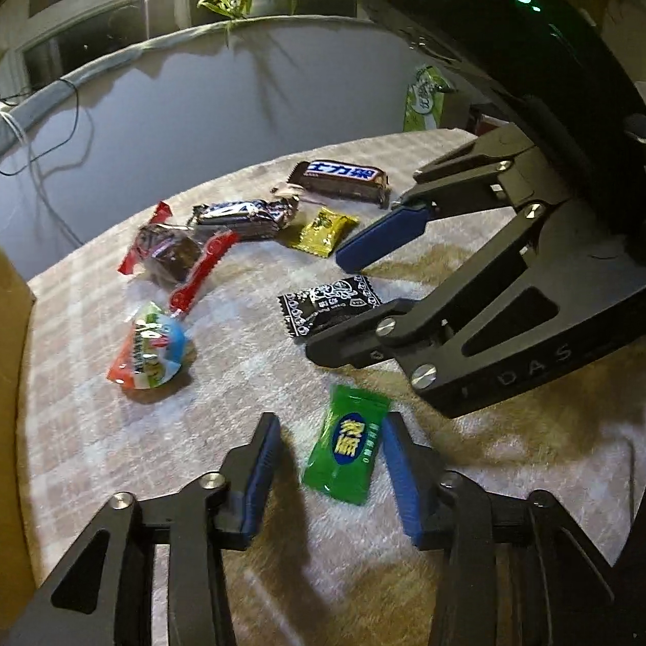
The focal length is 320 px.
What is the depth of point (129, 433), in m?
0.122
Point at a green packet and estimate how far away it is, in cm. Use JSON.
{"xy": [341, 460], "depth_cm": 11.1}
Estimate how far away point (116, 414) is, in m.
0.127
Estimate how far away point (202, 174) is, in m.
0.577
